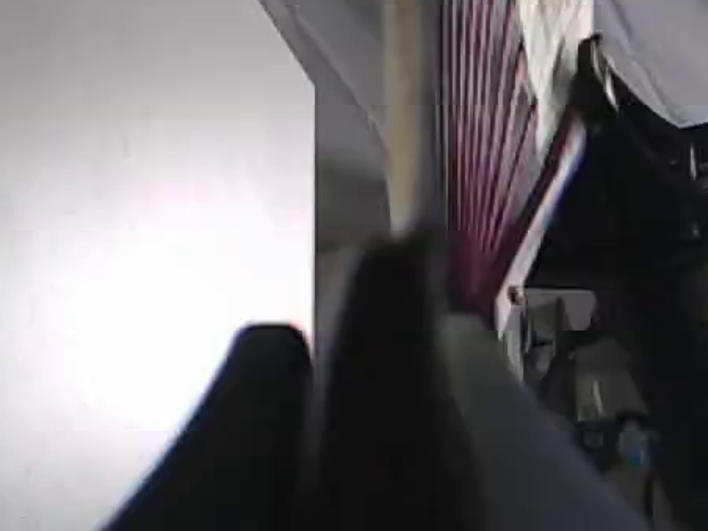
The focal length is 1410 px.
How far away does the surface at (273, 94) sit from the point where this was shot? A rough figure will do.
About 37 in

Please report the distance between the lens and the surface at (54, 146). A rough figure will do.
About 24 in

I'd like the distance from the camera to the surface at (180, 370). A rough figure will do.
About 28 in

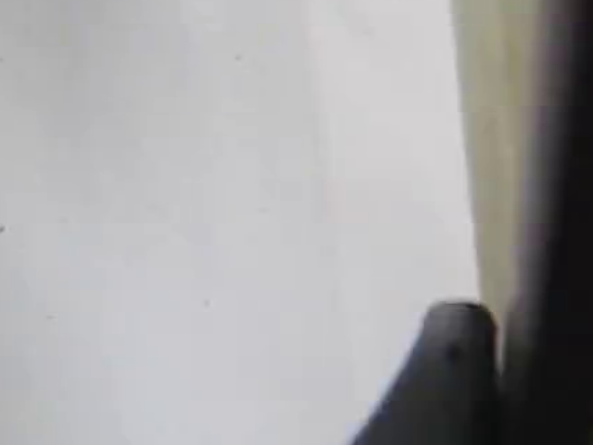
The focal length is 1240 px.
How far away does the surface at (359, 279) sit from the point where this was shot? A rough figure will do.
About 17 in

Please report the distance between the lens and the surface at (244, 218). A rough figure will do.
About 15 in

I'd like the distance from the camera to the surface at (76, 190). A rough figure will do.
About 13 in

